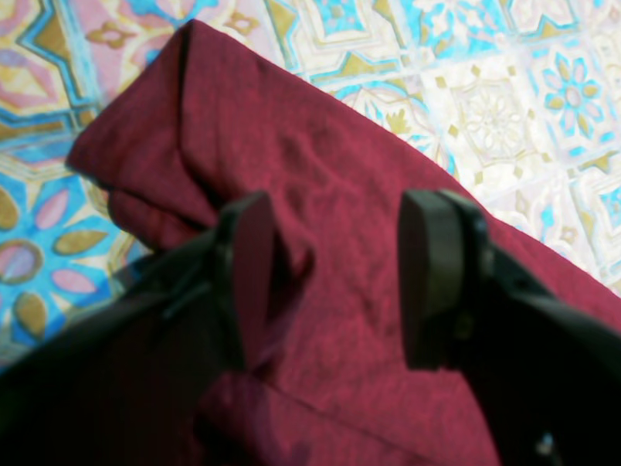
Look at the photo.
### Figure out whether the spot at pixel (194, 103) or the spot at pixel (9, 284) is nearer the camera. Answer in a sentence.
I'd say the spot at pixel (9, 284).

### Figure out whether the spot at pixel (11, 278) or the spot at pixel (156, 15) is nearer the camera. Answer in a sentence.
I'd say the spot at pixel (11, 278).

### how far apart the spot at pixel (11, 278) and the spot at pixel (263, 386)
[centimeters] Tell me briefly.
Just about 10.8cm.

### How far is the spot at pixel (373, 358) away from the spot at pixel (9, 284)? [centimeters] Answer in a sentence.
My estimate is 15.9cm.

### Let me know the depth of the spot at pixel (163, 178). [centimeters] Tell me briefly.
Estimated at 19.4cm.

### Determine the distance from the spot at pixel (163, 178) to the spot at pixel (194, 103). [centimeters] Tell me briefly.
Best guess: 3.9cm.

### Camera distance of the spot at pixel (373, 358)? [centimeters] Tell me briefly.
20.9cm.

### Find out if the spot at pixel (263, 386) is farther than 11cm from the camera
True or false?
True

